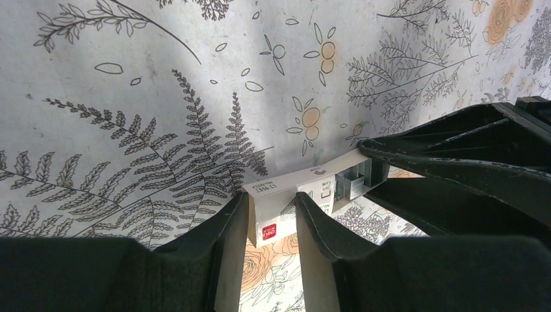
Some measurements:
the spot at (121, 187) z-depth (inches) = 4.6
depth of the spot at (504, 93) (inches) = 11.6
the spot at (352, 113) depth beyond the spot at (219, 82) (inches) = 2.1
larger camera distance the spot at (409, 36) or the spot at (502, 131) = spot at (409, 36)
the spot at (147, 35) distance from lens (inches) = 4.0
